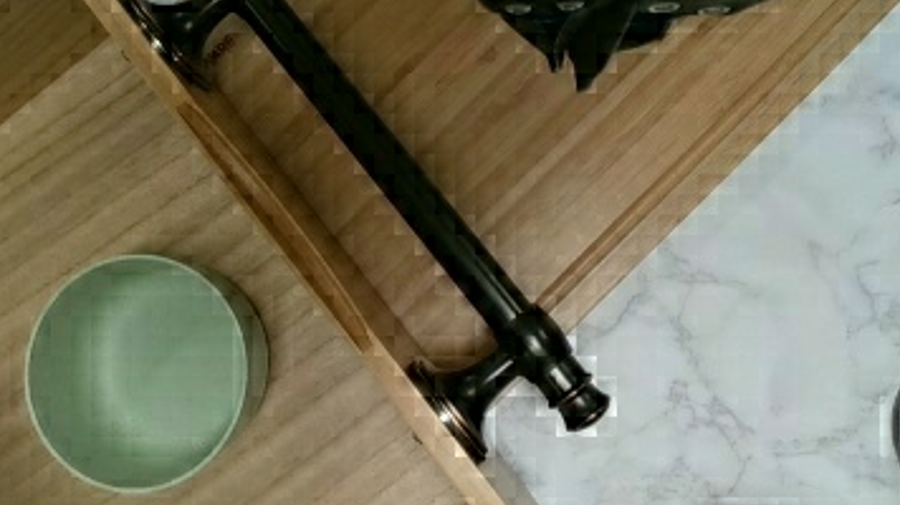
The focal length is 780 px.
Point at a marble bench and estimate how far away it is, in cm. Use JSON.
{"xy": [779, 329], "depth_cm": 42.9}
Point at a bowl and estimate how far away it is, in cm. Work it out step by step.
Position in the image: (140, 372)
Edge pixels: (62, 288), (221, 447)
Size in pixels = sqrt((221 - 62)^2 + (447 - 288)^2) = 225 px
True size: about 11.5 cm
Distance = focal length * true size / size in pixels = 780 * 11.5 / 225 = 39.9 cm
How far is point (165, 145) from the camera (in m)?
0.437
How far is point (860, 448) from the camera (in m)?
0.419
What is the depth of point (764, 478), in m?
0.422
